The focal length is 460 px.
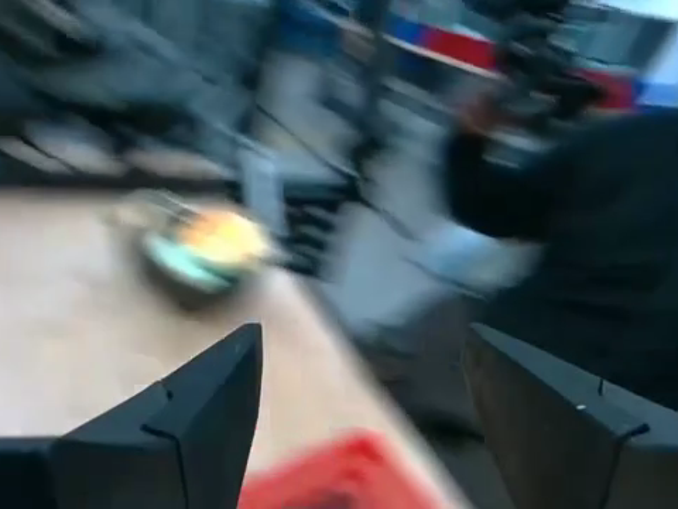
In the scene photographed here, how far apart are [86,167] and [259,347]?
0.625m

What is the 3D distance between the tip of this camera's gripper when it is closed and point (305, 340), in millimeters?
396

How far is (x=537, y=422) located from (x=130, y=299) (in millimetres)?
457

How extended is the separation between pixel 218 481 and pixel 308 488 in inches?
11.58

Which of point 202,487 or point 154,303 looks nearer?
point 202,487

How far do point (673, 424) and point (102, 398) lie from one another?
1.273 feet

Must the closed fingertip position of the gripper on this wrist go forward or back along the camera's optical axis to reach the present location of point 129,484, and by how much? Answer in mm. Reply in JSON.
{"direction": "back", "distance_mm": 63}

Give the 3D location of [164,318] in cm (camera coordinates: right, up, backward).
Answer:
(-17.6, -6.5, -45.3)

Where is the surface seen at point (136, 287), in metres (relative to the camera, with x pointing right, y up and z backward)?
(-0.217, -0.035, -0.477)

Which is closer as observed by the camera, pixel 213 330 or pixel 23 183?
pixel 213 330

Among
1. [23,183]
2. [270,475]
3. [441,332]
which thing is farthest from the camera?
[441,332]

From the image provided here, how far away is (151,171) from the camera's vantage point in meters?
0.651

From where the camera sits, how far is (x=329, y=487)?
0.344 metres

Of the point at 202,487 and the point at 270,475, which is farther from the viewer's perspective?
the point at 270,475

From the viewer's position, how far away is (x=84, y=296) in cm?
44.3

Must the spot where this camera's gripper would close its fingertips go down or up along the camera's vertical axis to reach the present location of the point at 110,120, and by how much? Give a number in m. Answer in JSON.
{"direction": "up", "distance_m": 0.208}

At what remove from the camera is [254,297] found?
530 millimetres

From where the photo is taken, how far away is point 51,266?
1.517 ft

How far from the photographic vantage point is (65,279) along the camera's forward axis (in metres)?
0.453

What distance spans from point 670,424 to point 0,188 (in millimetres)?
680

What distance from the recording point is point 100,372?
37.6 cm

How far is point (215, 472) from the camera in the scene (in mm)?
72

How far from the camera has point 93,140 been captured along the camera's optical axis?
63.3 cm

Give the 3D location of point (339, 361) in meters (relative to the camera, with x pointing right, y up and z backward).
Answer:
(0.000, -0.114, -0.487)

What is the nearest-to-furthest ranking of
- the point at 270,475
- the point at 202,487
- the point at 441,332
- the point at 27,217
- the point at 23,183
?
the point at 202,487, the point at 270,475, the point at 27,217, the point at 23,183, the point at 441,332

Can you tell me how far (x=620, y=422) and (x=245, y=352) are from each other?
62 millimetres

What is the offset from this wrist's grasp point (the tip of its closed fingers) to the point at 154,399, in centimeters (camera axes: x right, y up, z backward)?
(-3.3, -0.2, 4.2)
